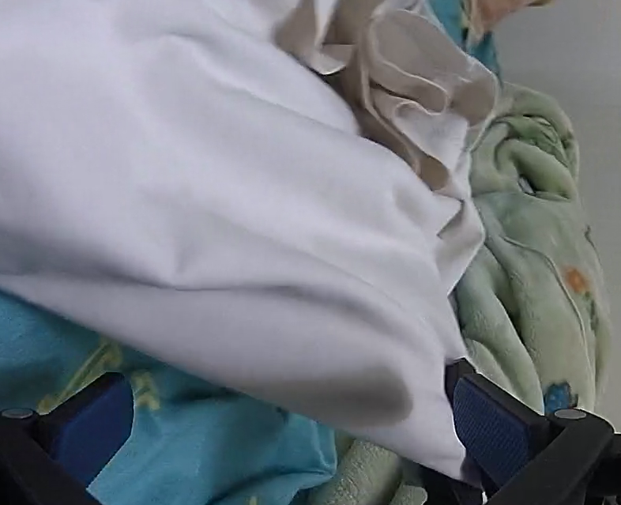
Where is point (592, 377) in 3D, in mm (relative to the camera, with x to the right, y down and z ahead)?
(323, 142, 613)

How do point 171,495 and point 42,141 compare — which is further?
point 171,495

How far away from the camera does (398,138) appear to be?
0.774 ft

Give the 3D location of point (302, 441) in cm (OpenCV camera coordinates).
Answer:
(-0.4, 11.0, 33.5)

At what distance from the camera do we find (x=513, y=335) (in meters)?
0.550

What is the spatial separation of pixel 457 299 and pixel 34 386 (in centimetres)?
48.9

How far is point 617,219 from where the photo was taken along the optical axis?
1124 mm

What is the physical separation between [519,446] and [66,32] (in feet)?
0.402

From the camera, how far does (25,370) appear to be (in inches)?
6.25

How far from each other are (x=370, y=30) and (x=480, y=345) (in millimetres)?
379

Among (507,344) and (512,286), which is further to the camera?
(512,286)

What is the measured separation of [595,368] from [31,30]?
693 millimetres

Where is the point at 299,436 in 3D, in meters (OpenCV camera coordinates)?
(-0.006, 0.107, 0.334)

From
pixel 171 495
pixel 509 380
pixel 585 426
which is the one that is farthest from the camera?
pixel 509 380

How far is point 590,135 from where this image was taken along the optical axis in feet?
4.228

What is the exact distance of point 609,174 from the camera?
1202mm

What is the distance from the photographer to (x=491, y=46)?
3.556 feet

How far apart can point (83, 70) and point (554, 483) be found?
0.114m

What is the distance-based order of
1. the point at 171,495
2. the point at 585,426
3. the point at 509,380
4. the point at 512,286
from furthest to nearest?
the point at 512,286 > the point at 509,380 > the point at 171,495 > the point at 585,426

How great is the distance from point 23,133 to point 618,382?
3.386ft

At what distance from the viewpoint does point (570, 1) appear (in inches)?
49.20

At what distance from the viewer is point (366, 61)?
0.760 ft

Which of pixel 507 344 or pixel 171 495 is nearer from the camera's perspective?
pixel 171 495
